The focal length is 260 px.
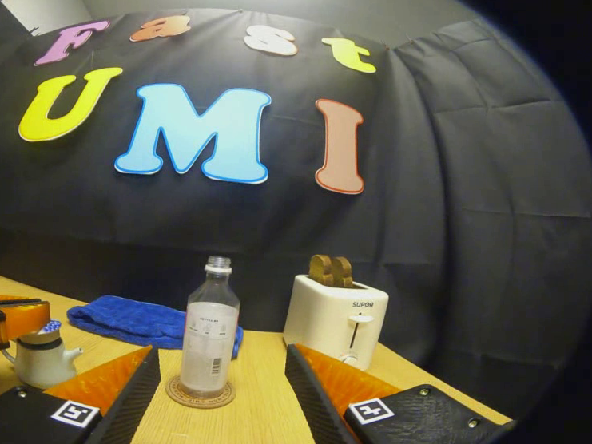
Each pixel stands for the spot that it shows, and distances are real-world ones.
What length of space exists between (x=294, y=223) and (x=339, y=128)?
342 mm

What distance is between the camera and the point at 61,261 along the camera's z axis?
389mm

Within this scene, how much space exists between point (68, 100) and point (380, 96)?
0.982m

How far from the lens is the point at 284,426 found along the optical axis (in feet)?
0.649

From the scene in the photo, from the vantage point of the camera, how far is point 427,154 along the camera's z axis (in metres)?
0.748

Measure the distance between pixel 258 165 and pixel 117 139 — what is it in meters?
0.342

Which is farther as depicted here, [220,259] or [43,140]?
[43,140]

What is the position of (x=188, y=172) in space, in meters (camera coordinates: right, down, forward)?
(-0.227, -0.127, 0.504)

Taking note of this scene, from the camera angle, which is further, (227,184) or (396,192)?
(396,192)

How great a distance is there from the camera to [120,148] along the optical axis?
45.3 centimetres

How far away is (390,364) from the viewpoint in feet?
1.291

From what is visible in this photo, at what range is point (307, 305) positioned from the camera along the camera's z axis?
39.2cm

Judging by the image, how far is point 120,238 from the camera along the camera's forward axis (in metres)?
0.439

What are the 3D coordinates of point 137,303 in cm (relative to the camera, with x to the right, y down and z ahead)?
(-33.2, 20.0, 44.1)

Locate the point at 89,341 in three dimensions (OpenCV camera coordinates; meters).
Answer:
(-0.318, 0.222, 0.263)

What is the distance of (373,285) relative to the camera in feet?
2.084

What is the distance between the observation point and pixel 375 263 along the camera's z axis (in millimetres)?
646

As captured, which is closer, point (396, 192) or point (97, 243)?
point (97, 243)

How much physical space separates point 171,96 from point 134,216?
14.48 inches

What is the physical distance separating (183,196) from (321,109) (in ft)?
1.548

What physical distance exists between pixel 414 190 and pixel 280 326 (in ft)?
1.865
